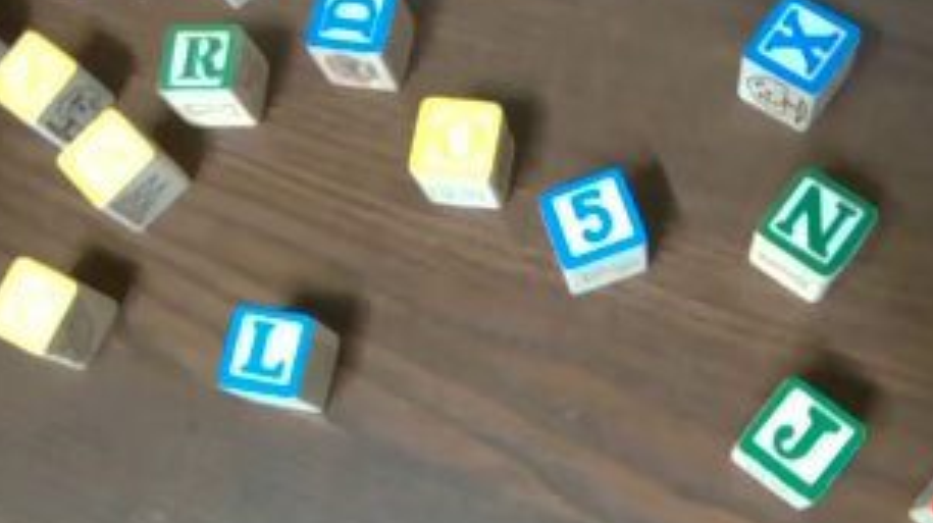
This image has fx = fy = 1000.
**In pixel coordinates, is x of the green-edged cube located at (818, 221) minus x of the yellow cube located at (460, 157) positive or negative?**
Positive.

**Packing a shelf left to right in the order shown in the photo, does the yellow cube located at (460, 157) go in before or after the blue-framed cube located at (799, 56)?**
Before.

**A curtain is raised over the photo from its bottom edge. Which of the yellow cube located at (460, 157) or the blue-framed cube located at (799, 56) gets covered first?**
The yellow cube.

**If this image were split down the middle into two tiles, which tile would hold the blue-framed cube located at (799, 56), right or left?**
Right.

**If this photo were rotated 180 degrees, would the green-edged cube located at (818, 221) end up right of centre?**
No.

